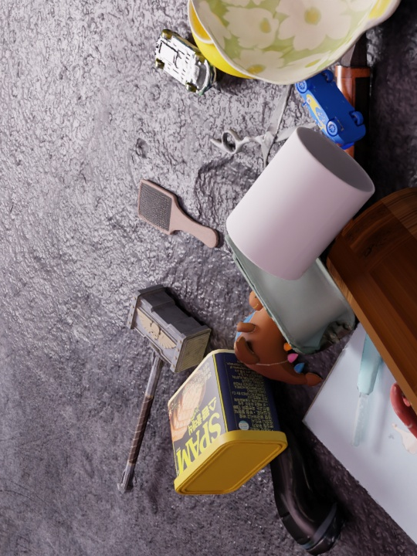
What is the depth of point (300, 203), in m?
0.514
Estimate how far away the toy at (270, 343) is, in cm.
70.8
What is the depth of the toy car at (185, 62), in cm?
71.5
